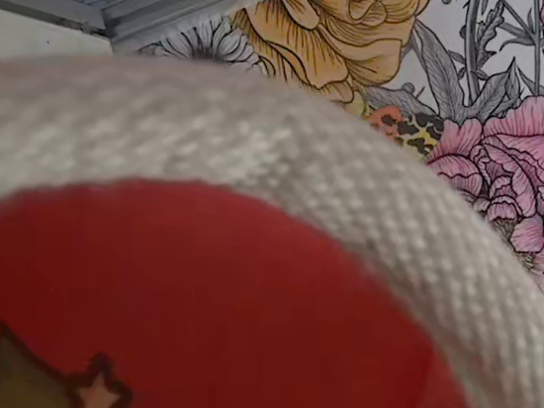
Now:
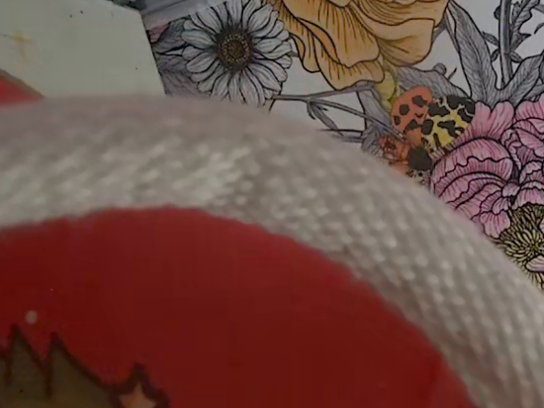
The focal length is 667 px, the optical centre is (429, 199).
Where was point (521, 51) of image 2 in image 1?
[487, 69]
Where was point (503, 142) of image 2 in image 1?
[472, 157]
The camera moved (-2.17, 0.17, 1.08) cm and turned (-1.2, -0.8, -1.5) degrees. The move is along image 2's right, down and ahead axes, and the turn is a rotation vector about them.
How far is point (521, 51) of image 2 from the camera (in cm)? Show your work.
Match in image 1: (487, 69)
Lens distortion: small, but non-square pixels can throw off triangulation
Depth by eye ≈ 72.6 cm
